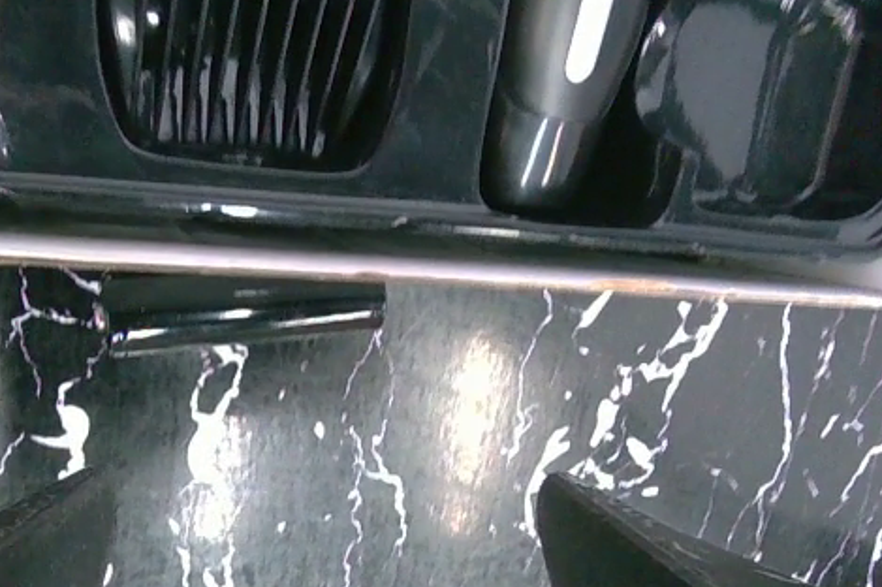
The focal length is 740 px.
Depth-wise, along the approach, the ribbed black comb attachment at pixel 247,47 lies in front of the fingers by 4.0cm.
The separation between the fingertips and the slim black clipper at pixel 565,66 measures 9.6cm.
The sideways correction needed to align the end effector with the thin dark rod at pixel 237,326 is 2.1cm to the left.
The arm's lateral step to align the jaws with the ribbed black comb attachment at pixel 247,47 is 1.3cm to the left.
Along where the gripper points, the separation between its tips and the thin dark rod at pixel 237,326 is 4.2cm.
